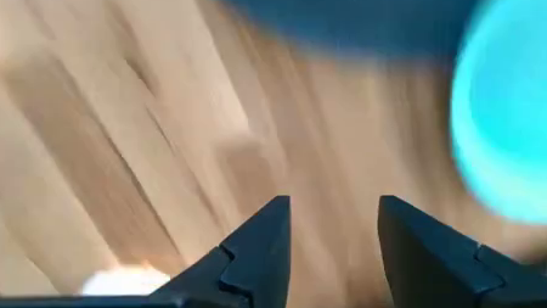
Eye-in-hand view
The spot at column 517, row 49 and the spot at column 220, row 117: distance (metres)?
0.228m

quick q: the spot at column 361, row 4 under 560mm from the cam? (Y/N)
Y

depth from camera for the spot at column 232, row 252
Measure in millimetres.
73mm

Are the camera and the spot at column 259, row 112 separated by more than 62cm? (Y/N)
N

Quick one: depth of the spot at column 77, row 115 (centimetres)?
28.3cm

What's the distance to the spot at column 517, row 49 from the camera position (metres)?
0.281m

